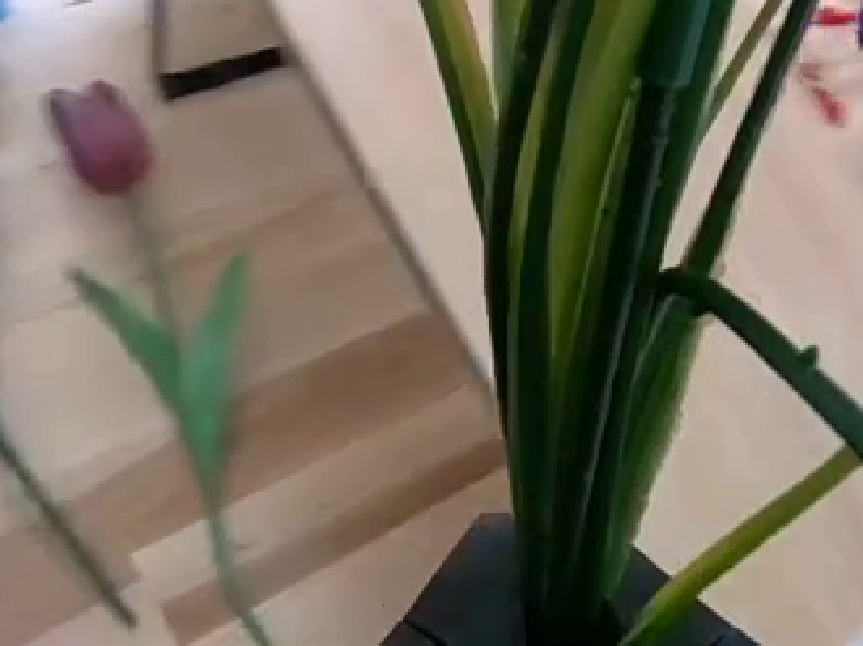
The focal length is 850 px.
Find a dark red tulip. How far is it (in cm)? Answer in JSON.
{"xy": [92, 119], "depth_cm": 36.5}
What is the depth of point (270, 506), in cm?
37.3
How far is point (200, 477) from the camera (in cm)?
36.6
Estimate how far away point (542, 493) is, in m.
0.092
